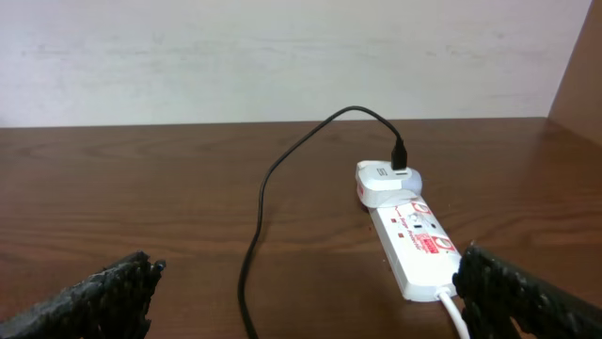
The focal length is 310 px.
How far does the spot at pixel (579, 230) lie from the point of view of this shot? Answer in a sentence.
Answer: From the lens, the spot at pixel (579, 230) is about 347 mm away.
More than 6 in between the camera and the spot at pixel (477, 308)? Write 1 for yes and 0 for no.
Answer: 0
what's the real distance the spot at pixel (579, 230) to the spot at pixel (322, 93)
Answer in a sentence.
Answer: The straight-line distance between the spot at pixel (579, 230) and the spot at pixel (322, 93) is 432 mm.
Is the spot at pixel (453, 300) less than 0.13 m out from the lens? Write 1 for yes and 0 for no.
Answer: 0
